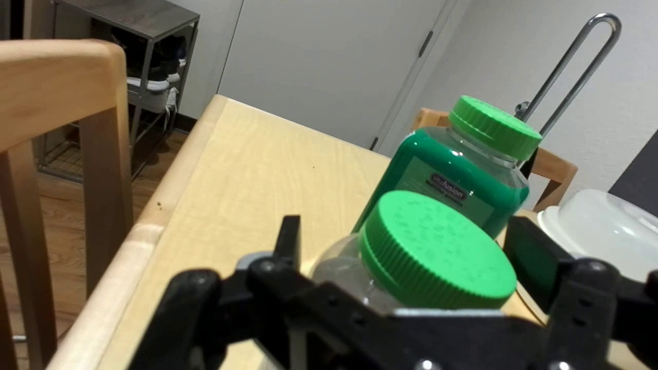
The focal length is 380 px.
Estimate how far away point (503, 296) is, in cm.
12.7
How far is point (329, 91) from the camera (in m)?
2.252
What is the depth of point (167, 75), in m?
1.490
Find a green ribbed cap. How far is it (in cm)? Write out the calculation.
Location: (433, 258)
Edge pixels: (368, 216), (501, 305)
Span in the image = √((501 − 368)² + (305 − 216)²) = 160 px
True span ≈ 5.6 cm
Depth = focal length × true span ÷ span in the image = 380 × 5.6 ÷ 160 = 13.3 cm
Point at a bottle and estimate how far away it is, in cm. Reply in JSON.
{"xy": [453, 162], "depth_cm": 24.1}
